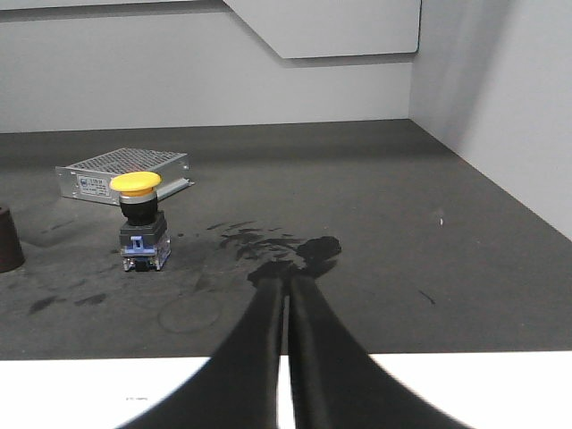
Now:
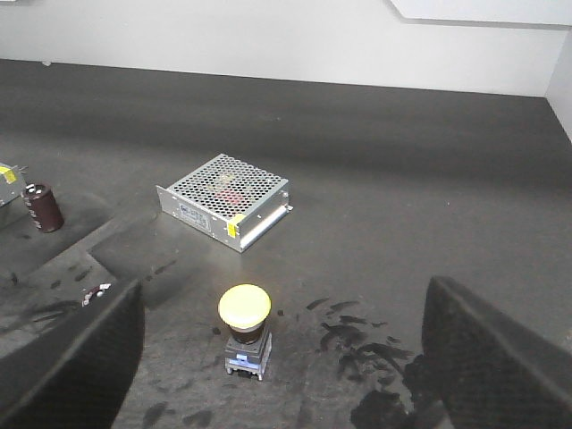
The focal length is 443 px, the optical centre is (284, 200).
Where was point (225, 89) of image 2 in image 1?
[132, 135]
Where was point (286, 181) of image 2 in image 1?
[185, 154]
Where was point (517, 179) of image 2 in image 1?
[389, 153]
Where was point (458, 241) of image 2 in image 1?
[343, 184]
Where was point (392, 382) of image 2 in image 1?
[286, 255]
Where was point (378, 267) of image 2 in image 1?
[273, 203]
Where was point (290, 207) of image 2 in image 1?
[192, 183]
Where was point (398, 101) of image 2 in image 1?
[289, 129]
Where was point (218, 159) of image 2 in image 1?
[118, 151]
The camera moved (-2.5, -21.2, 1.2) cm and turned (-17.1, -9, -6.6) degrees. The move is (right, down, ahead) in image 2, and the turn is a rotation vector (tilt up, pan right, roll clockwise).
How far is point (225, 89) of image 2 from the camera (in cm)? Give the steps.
In image 1: (132, 135)
Lens distortion: small
Corrected for the turn = (132, 135) rotated by (17.1, 9, 6.6) degrees = (213, -20)
Disparity in y = -20 − 89 = -109 px
Pixels from centre = -20 − 200 = -220 px
Depth = (focal length × move down − pixels from centre × move ahead) ÷ disparity = (443 × (-21.2) − (-220) × 1.2) ÷ (-109) = (-9391.6 − (-264)) ÷ (-109) = -9127.6 ÷ (-109) = 83.7 cm
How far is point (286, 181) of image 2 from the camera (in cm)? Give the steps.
In image 1: (185, 154)
Lens distortion: small
Corrected for the turn = (185, 154) rotated by (17.1, 9, 6.6) degrees = (266, 6)
Disparity in y = 6 − 181 = -175 px
Pixels from centre = 6 − 200 = -194 px
Depth = (focal length × move down − pixels from centre × move ahead) ÷ disparity = (443 × (-21.2) − (-194) × 1.2) ÷ (-175) = (-9391.6 − (-232.8)) ÷ (-175) = -9158.8 ÷ (-175) = 52.3 cm
